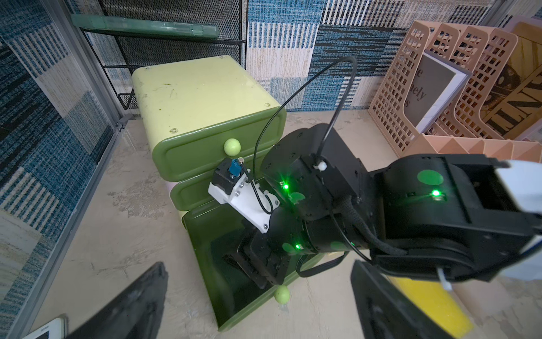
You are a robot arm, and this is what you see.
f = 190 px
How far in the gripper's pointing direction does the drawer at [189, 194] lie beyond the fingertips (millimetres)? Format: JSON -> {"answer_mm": 200}
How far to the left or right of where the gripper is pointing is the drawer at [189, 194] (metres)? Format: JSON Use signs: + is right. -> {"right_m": -0.122}
